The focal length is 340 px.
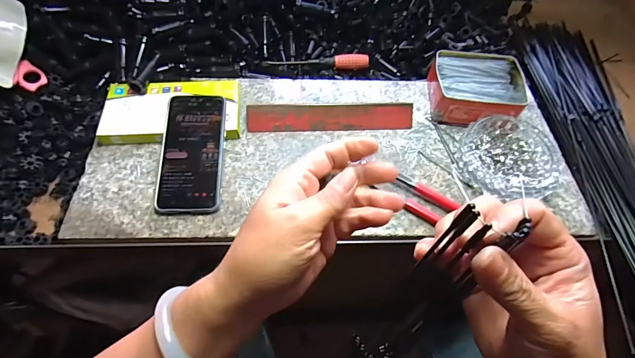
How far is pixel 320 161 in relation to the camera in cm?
24.0

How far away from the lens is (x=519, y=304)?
0.537 feet

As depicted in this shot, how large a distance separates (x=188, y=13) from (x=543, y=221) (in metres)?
0.55

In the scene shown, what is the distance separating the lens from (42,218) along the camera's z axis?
421 mm

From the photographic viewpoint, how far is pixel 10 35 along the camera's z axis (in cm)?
46.4

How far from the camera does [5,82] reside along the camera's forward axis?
1.500 feet

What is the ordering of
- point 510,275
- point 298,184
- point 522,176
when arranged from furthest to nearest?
point 522,176 > point 298,184 > point 510,275

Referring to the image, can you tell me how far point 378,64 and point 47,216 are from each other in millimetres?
524

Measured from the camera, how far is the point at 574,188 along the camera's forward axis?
45.5 cm

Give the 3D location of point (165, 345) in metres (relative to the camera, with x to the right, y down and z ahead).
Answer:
(-0.090, 0.099, 0.202)

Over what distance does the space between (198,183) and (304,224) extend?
253 mm

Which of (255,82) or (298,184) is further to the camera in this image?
(255,82)

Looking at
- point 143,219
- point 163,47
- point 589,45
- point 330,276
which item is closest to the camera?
point 143,219

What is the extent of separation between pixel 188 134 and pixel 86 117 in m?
0.17

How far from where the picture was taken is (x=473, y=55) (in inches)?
20.09

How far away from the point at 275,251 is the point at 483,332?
0.462ft

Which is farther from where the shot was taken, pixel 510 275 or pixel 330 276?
pixel 330 276

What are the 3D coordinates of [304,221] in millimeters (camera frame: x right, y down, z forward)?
(-8, 25, 200)

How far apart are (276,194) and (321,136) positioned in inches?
10.83

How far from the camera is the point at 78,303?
2.276ft

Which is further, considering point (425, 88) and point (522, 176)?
point (425, 88)

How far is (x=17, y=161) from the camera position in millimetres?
438

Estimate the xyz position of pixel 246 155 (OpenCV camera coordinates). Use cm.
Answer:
(-9.5, -3.1, 45.5)
